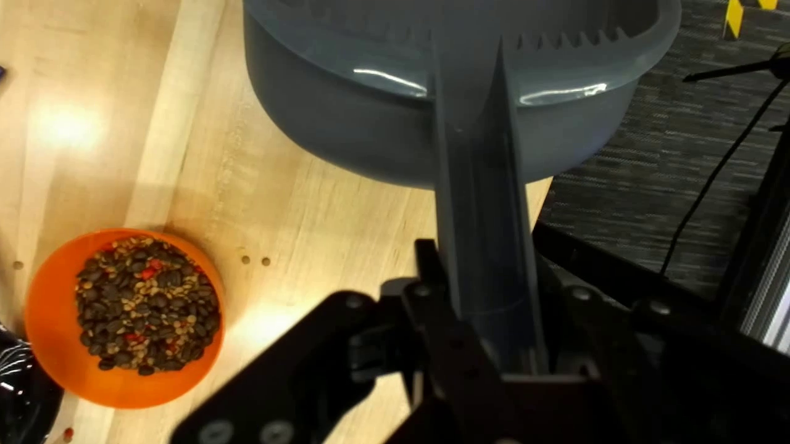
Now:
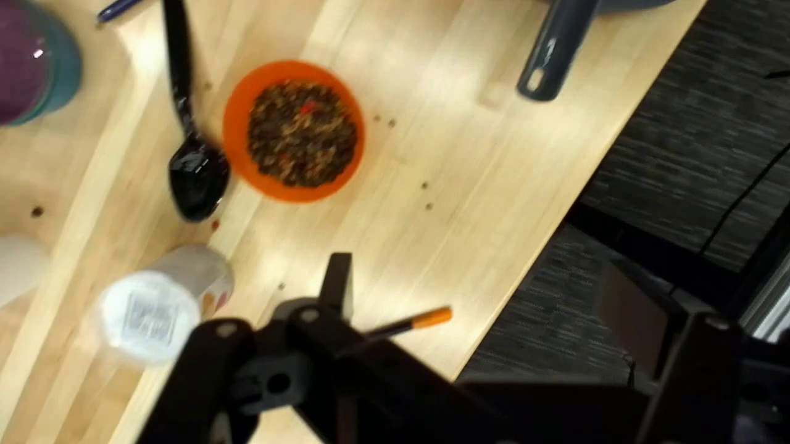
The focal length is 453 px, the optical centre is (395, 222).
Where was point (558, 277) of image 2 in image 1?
hidden
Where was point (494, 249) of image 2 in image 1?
hidden
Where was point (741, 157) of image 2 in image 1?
[677, 139]
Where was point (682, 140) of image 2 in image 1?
[617, 133]
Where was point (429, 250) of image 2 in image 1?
hidden
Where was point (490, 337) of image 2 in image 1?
hidden
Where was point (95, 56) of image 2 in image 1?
out of view
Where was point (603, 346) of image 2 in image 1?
hidden
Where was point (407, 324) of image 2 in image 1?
out of view
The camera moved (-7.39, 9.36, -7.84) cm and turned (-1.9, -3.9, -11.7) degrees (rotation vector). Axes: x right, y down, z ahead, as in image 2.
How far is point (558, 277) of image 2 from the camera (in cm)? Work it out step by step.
Match in image 1: hidden, so can't triangulate
Estimated depth ≈ 151.3 cm
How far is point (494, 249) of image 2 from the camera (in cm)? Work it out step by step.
Match in image 1: hidden, so can't triangulate
Estimated depth ≈ 45.1 cm
